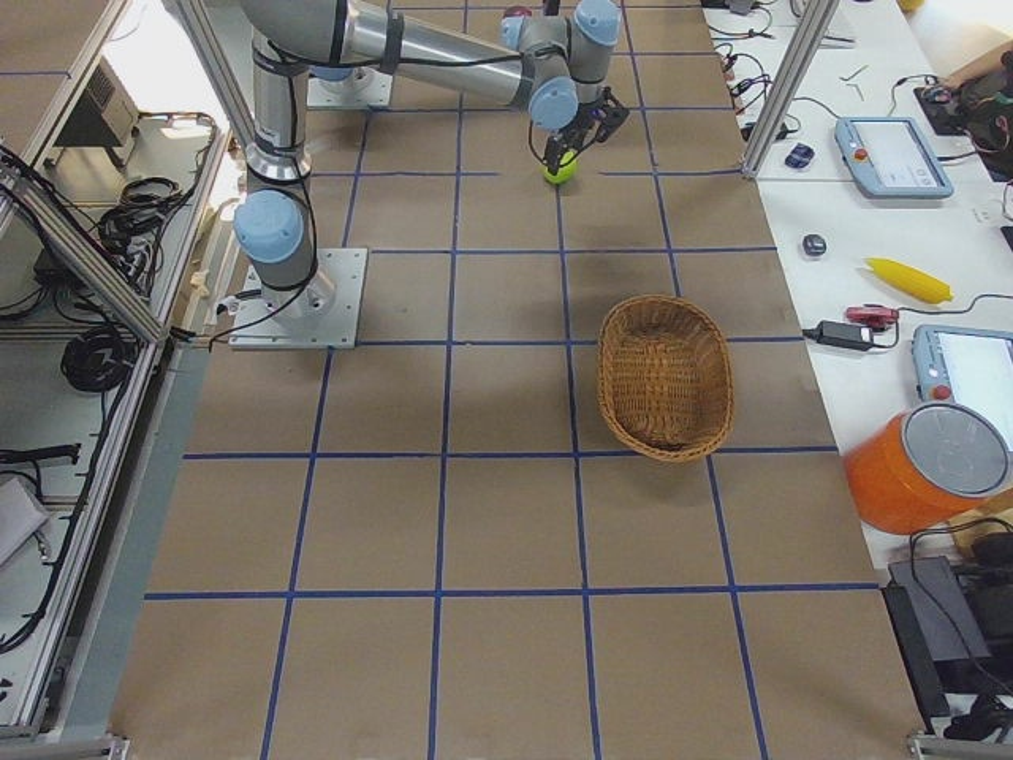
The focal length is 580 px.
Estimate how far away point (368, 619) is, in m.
0.929
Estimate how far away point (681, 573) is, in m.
0.956
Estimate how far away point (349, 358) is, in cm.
116.5
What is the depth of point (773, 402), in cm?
111.1
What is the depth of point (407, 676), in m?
0.888
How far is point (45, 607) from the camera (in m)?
1.555
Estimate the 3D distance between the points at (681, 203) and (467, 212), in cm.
49.9
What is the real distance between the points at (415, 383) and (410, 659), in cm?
48.3
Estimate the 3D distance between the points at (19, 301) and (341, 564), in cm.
187.9
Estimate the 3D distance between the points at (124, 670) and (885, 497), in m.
1.253
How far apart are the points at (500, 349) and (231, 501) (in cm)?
56.4
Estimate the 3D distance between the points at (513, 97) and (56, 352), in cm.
186.2
